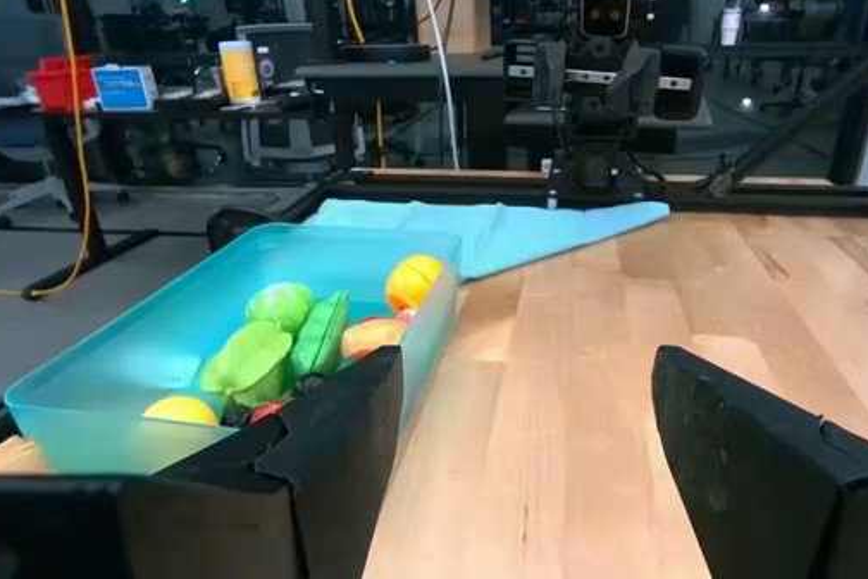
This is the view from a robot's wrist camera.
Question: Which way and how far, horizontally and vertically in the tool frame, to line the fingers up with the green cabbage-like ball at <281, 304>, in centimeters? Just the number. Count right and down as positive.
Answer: [-15.9, 10.6]

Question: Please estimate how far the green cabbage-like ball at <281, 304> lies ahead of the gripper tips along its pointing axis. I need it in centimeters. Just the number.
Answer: 28.4

